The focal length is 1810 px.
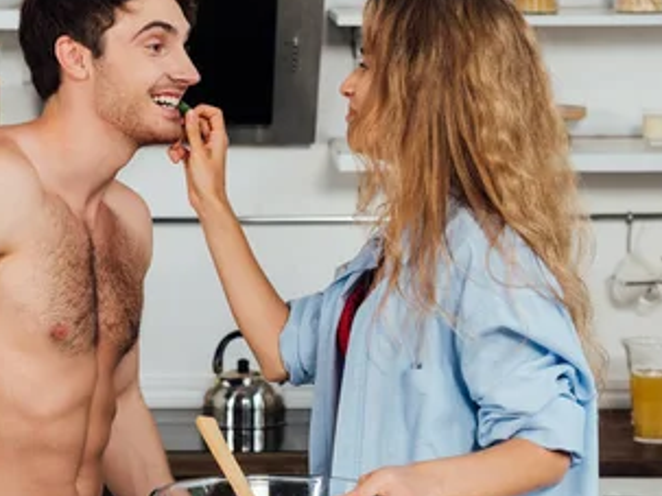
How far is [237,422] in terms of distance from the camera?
13.6ft

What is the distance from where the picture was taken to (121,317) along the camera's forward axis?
3038 mm

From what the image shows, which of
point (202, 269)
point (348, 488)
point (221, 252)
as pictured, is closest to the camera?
point (348, 488)

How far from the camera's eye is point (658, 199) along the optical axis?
4.71m

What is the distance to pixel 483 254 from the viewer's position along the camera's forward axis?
8.29ft

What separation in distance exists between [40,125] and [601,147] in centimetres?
191

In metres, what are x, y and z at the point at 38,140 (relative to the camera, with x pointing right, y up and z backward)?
(-0.47, 0.17, -2.92)

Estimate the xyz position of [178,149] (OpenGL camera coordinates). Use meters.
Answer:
(-0.25, 0.16, -2.92)

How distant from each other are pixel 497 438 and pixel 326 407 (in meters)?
0.36

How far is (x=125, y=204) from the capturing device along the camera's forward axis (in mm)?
3142

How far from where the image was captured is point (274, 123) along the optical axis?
4.47 meters

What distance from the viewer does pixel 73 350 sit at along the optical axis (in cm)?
290

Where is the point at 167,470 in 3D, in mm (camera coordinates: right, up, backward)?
(-281, -383, -3109)

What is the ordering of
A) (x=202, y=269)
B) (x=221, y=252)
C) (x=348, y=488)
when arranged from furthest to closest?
(x=202, y=269) → (x=221, y=252) → (x=348, y=488)

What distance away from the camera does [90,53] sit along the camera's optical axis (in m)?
2.96

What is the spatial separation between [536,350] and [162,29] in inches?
35.8

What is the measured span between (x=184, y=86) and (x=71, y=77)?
0.19 m

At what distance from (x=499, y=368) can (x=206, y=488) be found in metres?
0.44

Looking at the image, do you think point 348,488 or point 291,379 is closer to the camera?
point 348,488

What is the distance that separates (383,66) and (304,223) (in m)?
2.00

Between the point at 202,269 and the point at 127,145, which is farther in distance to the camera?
the point at 202,269

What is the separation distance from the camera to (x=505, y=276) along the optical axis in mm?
2500
